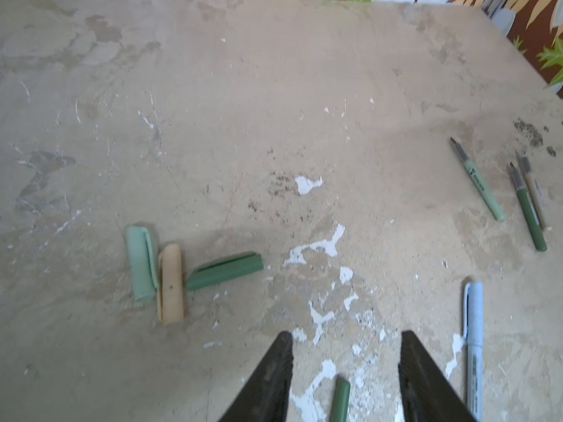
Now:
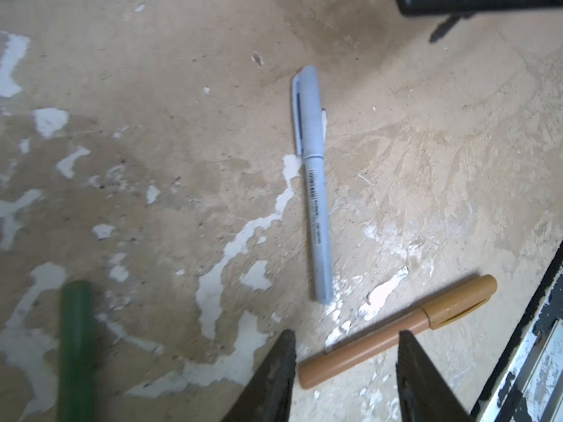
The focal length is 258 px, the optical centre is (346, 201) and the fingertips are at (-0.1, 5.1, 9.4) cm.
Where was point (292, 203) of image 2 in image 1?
[455, 371]
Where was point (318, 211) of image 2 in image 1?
[477, 387]
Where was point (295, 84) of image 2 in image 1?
[467, 288]
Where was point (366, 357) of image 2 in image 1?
out of view
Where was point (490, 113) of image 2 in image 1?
out of view
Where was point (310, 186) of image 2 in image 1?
[473, 366]
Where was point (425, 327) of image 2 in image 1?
out of view
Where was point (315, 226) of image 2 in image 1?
[474, 398]
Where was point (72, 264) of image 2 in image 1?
[339, 365]
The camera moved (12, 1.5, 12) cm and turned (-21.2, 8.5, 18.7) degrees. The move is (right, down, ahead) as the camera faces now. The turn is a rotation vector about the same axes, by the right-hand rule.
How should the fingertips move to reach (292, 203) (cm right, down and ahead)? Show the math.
In image 1: (455, 371)
Lens distortion: small
Without the rotation = (455, 371) rotated by (21.2, -8.5, -18.7) degrees = (428, 224)
Shift in x = 428 - 292 = 136 px
Pixels from centre = 428 - 346 = 82 px
Depth = (focal length × move right - pixels from centre × move ahead) / shift = (258 × 12 - 82 × 12) / 136 = (3096 - 984) / 136 = 2112 / 136 = 15.5 cm
Right of the camera = (x - centre x) × depth / focal length = (292 - 346) × 15.5 / 258 = -3.2 cm
Down from the camera = (y - centre y) × depth / focal length = (203 - 201) × 15.5 / 258 = 0.1 cm
Offset = (right, down, depth) - fingertips = (-3.2, 0.1, 15.5) - (-0.1, 5.1, 9.4) = (-3.1, -5.0, 6.1) cm
Would the fingertips close on that exact spot? no
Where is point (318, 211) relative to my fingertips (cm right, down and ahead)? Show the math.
In image 1: (477, 387)
Lens distortion: small
Without the rotation = (477, 387) rotated by (21.2, -8.5, -18.7) degrees = (446, 229)
Shift in x = 446 - 318 = 128 px
Pixels from centre = 446 - 346 = 100 px
Depth = (focal length × move right - pixels from centre × move ahead) / shift = (258 × 12 - 100 × 12) / 128 = (3096 - 1200) / 128 = 1896 / 128 = 14.8 cm
Right of the camera = (x - centre x) × depth / focal length = (318 - 346) × 14.8 / 258 = -1.6 cm
Down from the camera = (y - centre y) × depth / focal length = (211 - 201) × 14.8 / 258 = 0.6 cm
Offset = (right, down, depth) - fingertips = (-1.6, 0.6, 14.8) - (-0.1, 5.1, 9.4) = (-1.5, -4.5, 5.4) cm
Would the fingertips close on that exact spot? no
